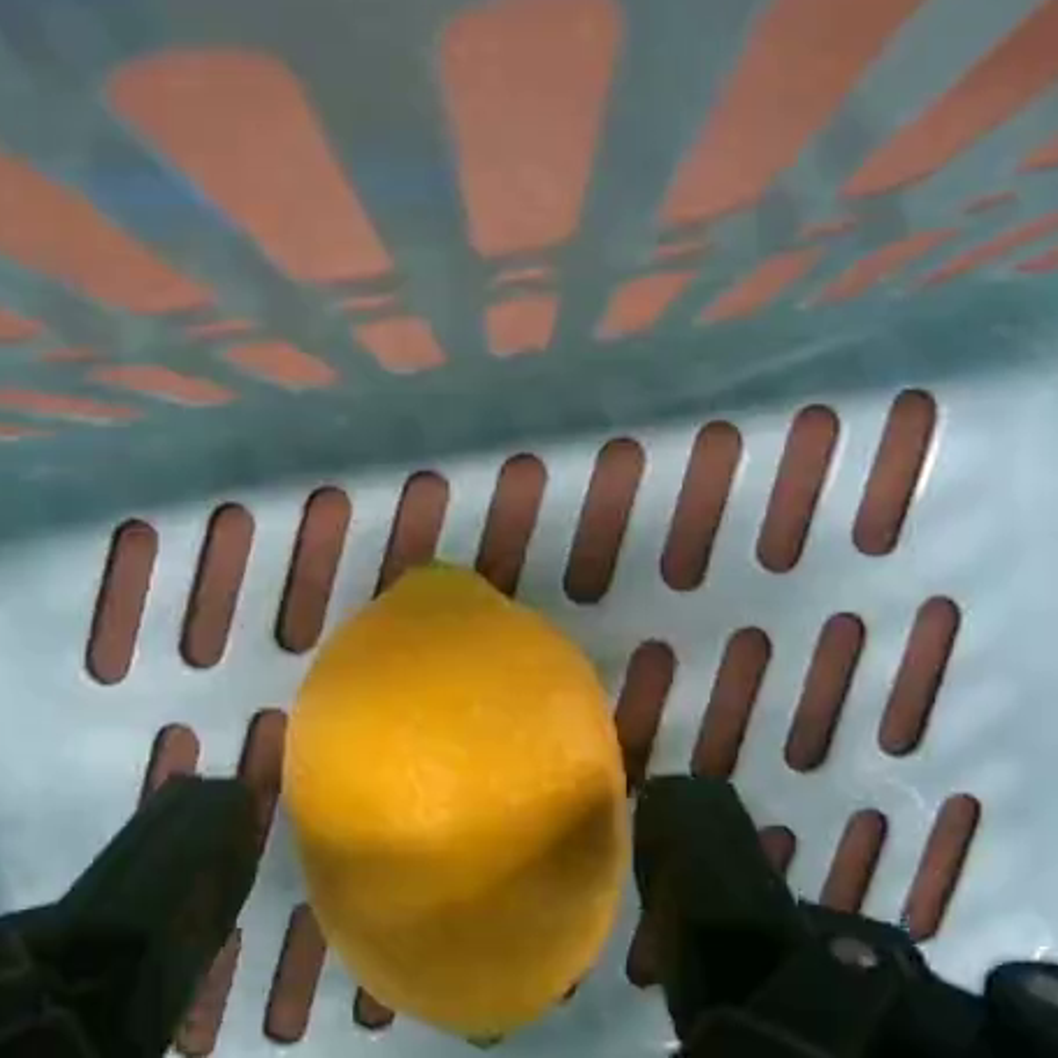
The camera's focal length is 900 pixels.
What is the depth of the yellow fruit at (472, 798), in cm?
16.1
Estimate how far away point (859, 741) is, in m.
0.204
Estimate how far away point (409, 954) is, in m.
0.150
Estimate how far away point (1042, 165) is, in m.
0.097
